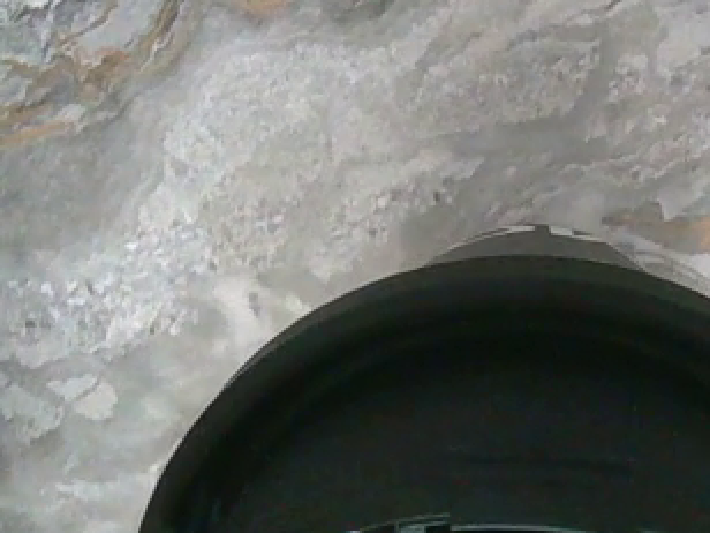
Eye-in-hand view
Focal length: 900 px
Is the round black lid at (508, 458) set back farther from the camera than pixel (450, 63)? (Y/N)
N
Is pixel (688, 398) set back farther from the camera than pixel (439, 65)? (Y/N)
N
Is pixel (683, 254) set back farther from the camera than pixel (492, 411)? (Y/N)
Y
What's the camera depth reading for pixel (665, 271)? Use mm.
199
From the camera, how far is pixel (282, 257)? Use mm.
218
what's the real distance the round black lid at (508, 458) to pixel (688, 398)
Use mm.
22
